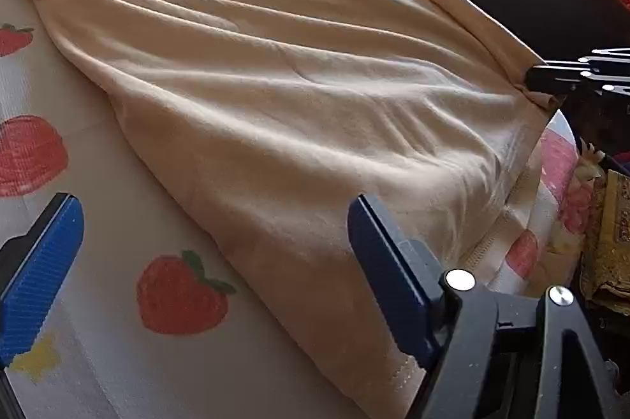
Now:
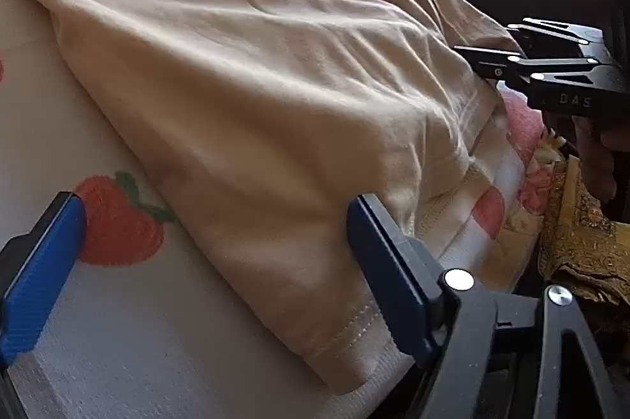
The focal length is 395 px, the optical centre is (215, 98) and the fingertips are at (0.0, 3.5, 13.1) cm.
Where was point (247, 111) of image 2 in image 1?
[307, 186]
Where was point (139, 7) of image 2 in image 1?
[194, 86]
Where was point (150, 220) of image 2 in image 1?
[215, 293]
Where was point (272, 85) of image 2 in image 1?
[327, 159]
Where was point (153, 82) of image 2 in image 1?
[215, 169]
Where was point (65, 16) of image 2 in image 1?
[125, 101]
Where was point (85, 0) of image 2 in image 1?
[142, 84]
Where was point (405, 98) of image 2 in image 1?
[446, 164]
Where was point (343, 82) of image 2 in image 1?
[388, 155]
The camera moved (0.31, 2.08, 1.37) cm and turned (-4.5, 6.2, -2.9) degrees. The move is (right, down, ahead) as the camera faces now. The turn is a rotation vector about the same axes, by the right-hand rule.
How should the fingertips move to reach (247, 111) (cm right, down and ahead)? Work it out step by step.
In image 1: (307, 186)
Lens distortion: too large to triangulate
Depth by eye ~ 12.5 cm
Right of the camera = (x - centre x) * depth / focal length = (247 - 215) * 12.5 / 395 = 1.0 cm
Down from the camera = (y - centre y) * depth / focal length = (111 - 98) * 12.5 / 395 = 0.4 cm
Offset = (right, down, depth) - fingertips = (1.0, 0.4, 12.5) - (0.0, 3.5, 13.1) = (1.0, -3.1, -0.6) cm
Between the fingers? no
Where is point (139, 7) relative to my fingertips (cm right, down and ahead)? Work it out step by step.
In image 1: (194, 86)
Lens distortion: too large to triangulate
Depth by eye ~ 16.2 cm
Right of the camera = (x - centre x) * depth / focal length = (139 - 215) * 16.2 / 395 = -3.1 cm
Down from the camera = (y - centre y) * depth / focal length = (7 - 98) * 16.2 / 395 = -3.7 cm
Offset = (right, down, depth) - fingertips = (-3.1, -3.7, 16.2) - (0.0, 3.5, 13.1) = (-3.1, -7.2, 3.1) cm
Between the fingers? no
